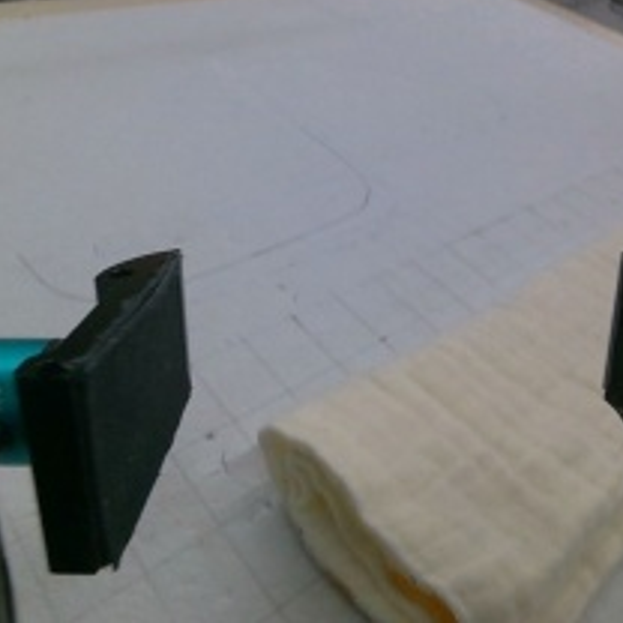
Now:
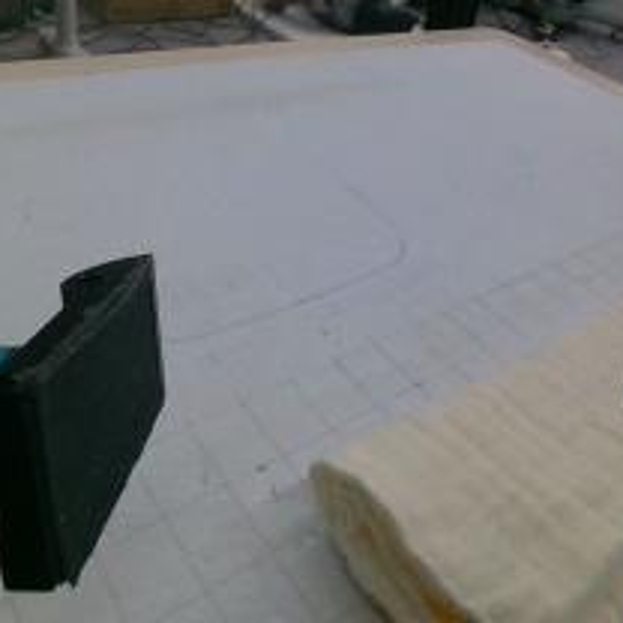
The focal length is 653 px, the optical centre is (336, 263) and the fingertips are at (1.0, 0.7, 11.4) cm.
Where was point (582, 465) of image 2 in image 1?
[558, 421]
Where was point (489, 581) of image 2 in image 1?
[455, 553]
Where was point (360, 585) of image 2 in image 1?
[317, 560]
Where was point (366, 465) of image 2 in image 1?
[320, 430]
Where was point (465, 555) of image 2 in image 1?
[429, 526]
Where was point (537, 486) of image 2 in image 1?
[509, 445]
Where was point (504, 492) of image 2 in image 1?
[472, 454]
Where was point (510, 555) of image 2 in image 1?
[479, 523]
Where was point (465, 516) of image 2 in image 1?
[429, 482]
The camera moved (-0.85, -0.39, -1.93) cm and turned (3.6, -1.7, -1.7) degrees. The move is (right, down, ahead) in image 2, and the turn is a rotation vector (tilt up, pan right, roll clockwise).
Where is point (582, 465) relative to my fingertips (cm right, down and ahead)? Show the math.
Match in image 1: (558, 421)
Lens distortion: small
Without the rotation = (558, 421) rotated by (-3.6, 1.7, 1.7) degrees = (578, 474)
Parallax in y = 474 - 465 = 9 px, too small to triangulate
Depth ≈ 18.7 cm
Right of the camera = (x - centre x) · depth / focal length = (582 - 336) · 18.7 / 653 = 7.0 cm
Down from the camera = (y - centre y) · depth / focal length = (465 - 263) · 18.7 / 653 = 5.8 cm
From the fingertips = (right, down, depth) - fingertips = (7.0, 5.8, 18.7) - (1.0, 0.7, 11.4) = (6.0, 5.1, 7.3) cm
Between the fingers? no
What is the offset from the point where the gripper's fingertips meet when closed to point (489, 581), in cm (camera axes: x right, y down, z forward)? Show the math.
Match in image 1: (455, 553)
Lens distortion: small
Without the rotation = (455, 553) rotated by (-3.6, 1.7, 1.7) degrees = (470, 609)
Parallax in y = 609 - 581 = 28 px
Pixels from centre = 609 - 263 = 346 px
Depth = (focal length · move down - pixels from centre · move ahead) / parallax = (653 · (-0.39) - 346 · (-1.93)) / 28 = (-254.67 - (-667.78)) / 28 = 413.11 / 28 = 14.8 cm
Right of the camera = (x - centre x) · depth / focal length = (489 - 336) · 14.8 / 653 = 3.5 cm
Down from the camera = (y - centre y) · depth / focal length = (581 - 263) · 14.8 / 653 = 7.2 cm
From the fingertips = (right, down, depth) - fingertips = (3.5, 7.2, 14.8) - (1.0, 0.7, 11.4) = (2.5, 6.5, 3.4) cm
Between the fingers? no
